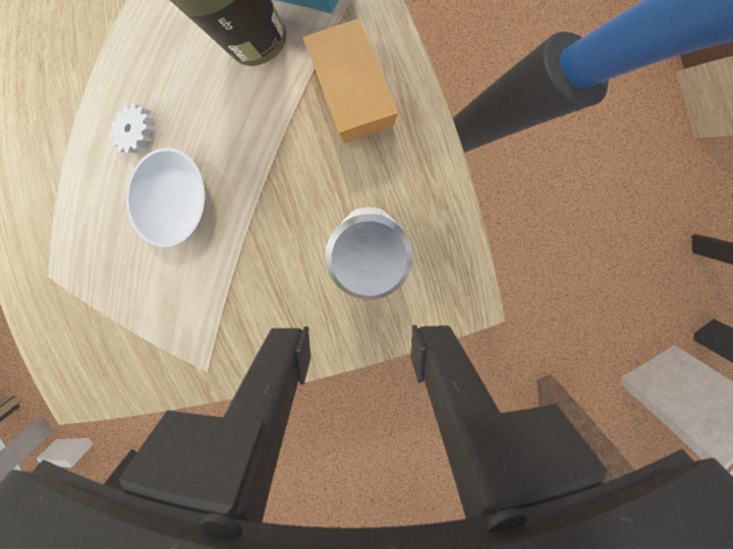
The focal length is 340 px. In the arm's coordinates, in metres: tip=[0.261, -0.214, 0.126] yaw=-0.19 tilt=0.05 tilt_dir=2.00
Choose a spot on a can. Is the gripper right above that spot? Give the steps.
Can: at (369, 254)
Spot straight below the gripper: (364, 270)
Gap right in the image ≈ 0.002 m
Gap up in the image ≈ 0.010 m
Image right, in the arm's axes = (cos(yaw), sin(yaw)) = (cos(-0.19), sin(-0.19)) = (0.982, -0.189)
Image up, in the arm's axes = (-sin(yaw), cos(yaw)) = (0.189, 0.982)
Move = gap right · image right + gap up · image up = 0.002 · (0.982, -0.189) + 0.010 · (0.189, 0.982) = (0.004, 0.009) m
Target = tip + move = (0.261, -0.214) + (0.004, 0.009) = (0.265, -0.205) m
Length of the move = √(0.004² + 0.009²) = 0.010 m
Lined up (within 0.02 m)? 0.010 < 0.02, so yes
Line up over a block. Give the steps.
Block: at (351, 80)
Spot straight below the gripper: (364, 270)
Gap right in the image ≈ -0.011 m
Gap up in the image ≈ 0.141 m
Image right, in the arm's axes = (cos(yaw), sin(yaw)) = (cos(-0.19), sin(-0.19)) = (0.982, -0.189)
Image up, in the arm's axes = (-sin(yaw), cos(yaw)) = (0.189, 0.982)
Move = gap right · image right + gap up · image up = -0.011 · (0.982, -0.189) + 0.141 · (0.189, 0.982) = (0.016, 0.141) m
Target = tip + move = (0.261, -0.214) + (0.016, 0.141) = (0.277, -0.073) m
Length of the move = √(0.016² + 0.141²) = 0.142 m
Lined up to begin with (within 0.02 m)? 0.142 ≥ 0.02, so no
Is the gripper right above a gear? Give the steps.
Gear: at (132, 128)
Spot straight below the gripper: (364, 270)
Gap right in the image ≈ -0.253 m
Gap up in the image ≈ 0.135 m
Image right, in the arm's axes = (cos(yaw), sin(yaw)) = (cos(-0.19), sin(-0.19)) = (0.982, -0.189)
Image up, in the arm's axes = (-sin(yaw), cos(yaw)) = (0.189, 0.982)
Move = gap right · image right + gap up · image up = -0.253 · (0.982, -0.189) + 0.135 · (0.189, 0.982) = (-0.223, 0.180) m
Target = tip + move = (0.261, -0.214) + (-0.223, 0.180) = (0.038, -0.034) m
Length of the move = √((-0.223)² + 0.180²) = 0.287 m
Lined up (within 0.02 m)? 0.287 ≥ 0.02, so no
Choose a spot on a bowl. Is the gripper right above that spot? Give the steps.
Bowl: at (165, 197)
Spot straight below the gripper: (364, 270)
Gap right in the image ≈ -0.217 m
Gap up in the image ≈ 0.053 m
Image right, in the arm's axes = (cos(yaw), sin(yaw)) = (cos(-0.19), sin(-0.19)) = (0.982, -0.189)
Image up, in the arm's axes = (-sin(yaw), cos(yaw)) = (0.189, 0.982)
Move = gap right · image right + gap up · image up = -0.217 · (0.982, -0.189) + 0.053 · (0.189, 0.982) = (-0.203, 0.093) m
Target = tip + move = (0.261, -0.214) + (-0.203, 0.093) = (0.058, -0.121) m
Length of the move = √((-0.203)² + 0.093²) = 0.223 m
Lined up (within 0.02 m)? 0.223 ≥ 0.02, so no
